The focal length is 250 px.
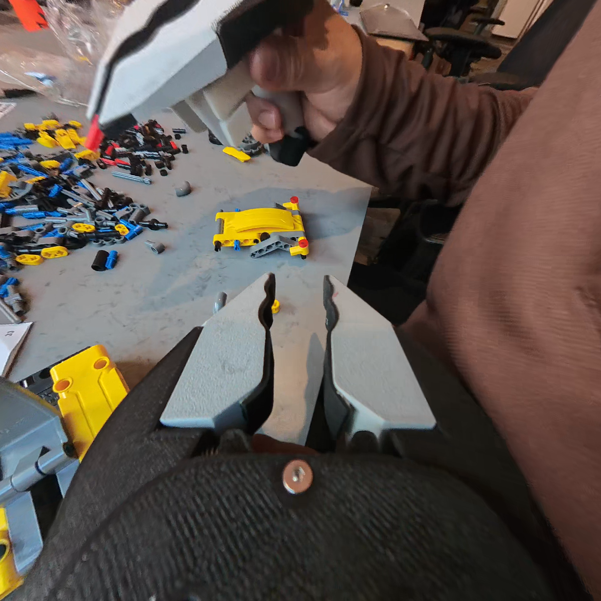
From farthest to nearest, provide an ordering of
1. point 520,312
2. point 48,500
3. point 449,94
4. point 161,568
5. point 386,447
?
point 449,94 > point 520,312 > point 48,500 > point 386,447 > point 161,568

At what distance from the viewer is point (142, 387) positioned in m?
0.072

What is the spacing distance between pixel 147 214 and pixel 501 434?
0.303 metres

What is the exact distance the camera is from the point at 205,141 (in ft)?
1.094

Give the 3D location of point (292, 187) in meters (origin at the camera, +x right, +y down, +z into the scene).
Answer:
(-0.009, -0.132, 0.294)

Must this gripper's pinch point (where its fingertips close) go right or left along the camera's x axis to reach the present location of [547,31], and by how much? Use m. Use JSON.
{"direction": "right", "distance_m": 0.800}

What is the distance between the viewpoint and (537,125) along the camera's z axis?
0.472 feet

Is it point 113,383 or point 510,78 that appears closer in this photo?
point 113,383

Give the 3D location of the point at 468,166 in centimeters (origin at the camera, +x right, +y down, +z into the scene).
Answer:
(15.3, -12.3, 23.1)

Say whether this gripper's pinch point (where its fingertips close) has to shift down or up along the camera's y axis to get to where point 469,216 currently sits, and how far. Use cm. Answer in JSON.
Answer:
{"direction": "up", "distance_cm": 4.3}

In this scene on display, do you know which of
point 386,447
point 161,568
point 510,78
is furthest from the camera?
point 510,78

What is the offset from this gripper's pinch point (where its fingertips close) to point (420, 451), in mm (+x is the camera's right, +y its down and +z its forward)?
(27, 49, -95)

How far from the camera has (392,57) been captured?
0.602 feet

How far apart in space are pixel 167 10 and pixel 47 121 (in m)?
0.311

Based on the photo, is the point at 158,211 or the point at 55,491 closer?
the point at 55,491

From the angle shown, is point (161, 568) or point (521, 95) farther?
point (521, 95)

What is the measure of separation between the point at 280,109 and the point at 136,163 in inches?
7.55

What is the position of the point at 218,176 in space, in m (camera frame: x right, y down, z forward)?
(-0.094, -0.142, 0.290)

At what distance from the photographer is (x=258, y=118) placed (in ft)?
0.601

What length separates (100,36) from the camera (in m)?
0.365

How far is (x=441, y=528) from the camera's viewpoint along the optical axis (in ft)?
0.142

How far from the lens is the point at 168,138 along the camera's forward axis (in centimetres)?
31.9

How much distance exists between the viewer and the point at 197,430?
6.2 centimetres

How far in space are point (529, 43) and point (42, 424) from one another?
149.2cm

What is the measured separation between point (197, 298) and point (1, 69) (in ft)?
1.286

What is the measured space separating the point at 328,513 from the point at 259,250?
198mm

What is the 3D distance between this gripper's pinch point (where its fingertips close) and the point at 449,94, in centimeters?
20.2
